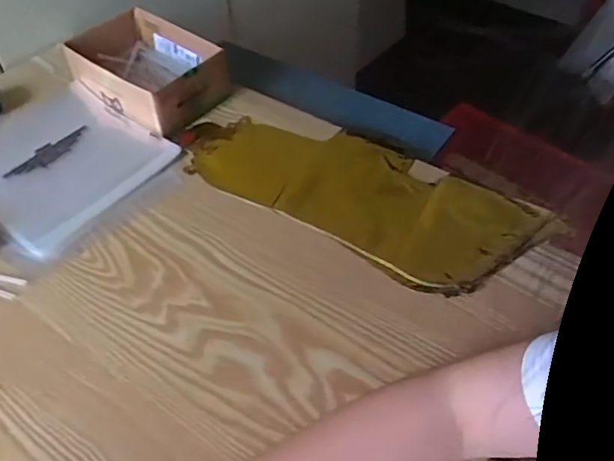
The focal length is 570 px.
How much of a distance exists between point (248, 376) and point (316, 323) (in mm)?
83

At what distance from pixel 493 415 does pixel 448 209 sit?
29.8 cm

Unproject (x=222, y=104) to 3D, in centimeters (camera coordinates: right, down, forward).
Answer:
(-11.6, -17.2, 77.9)

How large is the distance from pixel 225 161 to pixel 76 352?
0.288 metres

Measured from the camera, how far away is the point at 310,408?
49.0cm

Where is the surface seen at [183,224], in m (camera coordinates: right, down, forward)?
(-0.137, -0.007, 0.637)

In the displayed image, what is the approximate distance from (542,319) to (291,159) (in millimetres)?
342

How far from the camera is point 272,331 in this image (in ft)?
1.781

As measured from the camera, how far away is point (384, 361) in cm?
51.9

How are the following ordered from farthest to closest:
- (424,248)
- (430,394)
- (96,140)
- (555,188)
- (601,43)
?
(601,43), (555,188), (96,140), (424,248), (430,394)

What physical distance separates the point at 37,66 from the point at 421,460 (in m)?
0.772

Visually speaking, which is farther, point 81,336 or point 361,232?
point 361,232

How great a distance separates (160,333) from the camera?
0.544m

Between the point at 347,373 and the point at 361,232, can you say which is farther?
the point at 361,232

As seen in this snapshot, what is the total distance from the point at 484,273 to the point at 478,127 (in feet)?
2.508

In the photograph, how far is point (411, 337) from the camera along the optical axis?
53.3 cm

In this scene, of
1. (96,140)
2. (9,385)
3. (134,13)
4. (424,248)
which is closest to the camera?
(9,385)

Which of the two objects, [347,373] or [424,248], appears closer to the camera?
[347,373]

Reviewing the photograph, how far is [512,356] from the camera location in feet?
1.350

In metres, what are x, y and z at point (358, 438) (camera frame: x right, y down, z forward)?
(0.037, 0.148, 0.408)

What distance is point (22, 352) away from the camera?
1.749ft

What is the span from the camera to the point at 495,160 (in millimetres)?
1288

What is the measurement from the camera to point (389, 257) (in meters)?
0.604
